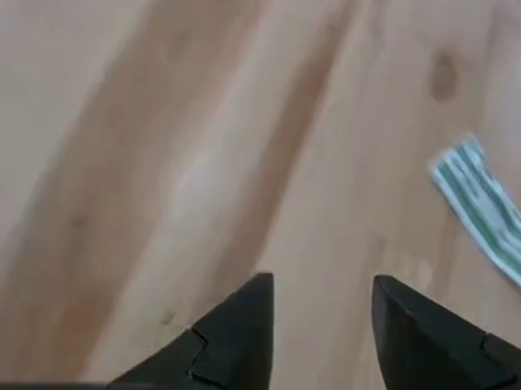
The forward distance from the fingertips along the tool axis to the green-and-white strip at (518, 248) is 140 millimetres.
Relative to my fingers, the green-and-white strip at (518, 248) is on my right.
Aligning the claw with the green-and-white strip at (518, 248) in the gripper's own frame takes 125 millimetres to the right and 45 millimetres down.
